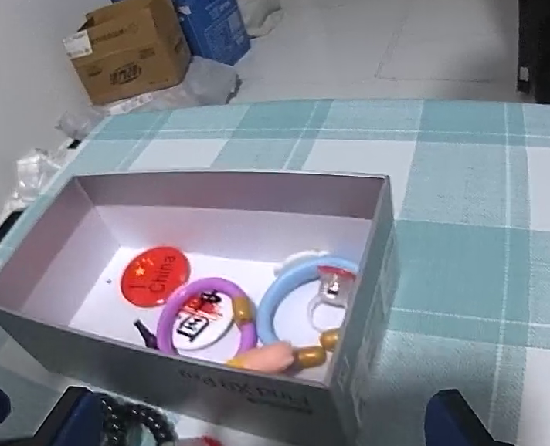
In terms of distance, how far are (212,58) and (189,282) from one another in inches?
47.79

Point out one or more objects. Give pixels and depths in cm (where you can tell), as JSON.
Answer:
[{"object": "red badge", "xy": [155, 277], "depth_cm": 26.0}, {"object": "purple ring", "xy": [208, 326]}, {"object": "light blue ring", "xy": [304, 306]}, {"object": "table", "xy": [524, 210], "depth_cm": 23.6}, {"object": "grey open box", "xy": [254, 403], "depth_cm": 15.4}]

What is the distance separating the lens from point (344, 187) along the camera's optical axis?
0.201m

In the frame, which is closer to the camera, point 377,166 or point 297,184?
point 297,184

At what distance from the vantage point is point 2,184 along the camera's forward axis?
1.037m

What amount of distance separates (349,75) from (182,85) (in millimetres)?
443

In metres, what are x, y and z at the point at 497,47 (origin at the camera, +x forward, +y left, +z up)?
(1.192, -0.630, 0.512)

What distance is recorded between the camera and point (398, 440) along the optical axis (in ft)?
0.553

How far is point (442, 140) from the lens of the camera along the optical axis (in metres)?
0.296

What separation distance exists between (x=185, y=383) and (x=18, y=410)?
13.3 cm

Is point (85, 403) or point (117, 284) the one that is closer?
point (85, 403)

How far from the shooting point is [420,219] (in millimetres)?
252

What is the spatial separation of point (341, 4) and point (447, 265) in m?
1.663

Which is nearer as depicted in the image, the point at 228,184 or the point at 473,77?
the point at 228,184

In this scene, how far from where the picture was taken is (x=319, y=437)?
0.161 meters

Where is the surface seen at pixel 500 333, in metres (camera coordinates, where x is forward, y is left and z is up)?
(0.189, -0.100, -0.047)

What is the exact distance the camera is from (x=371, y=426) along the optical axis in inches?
6.93

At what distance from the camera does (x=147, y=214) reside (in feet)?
0.862
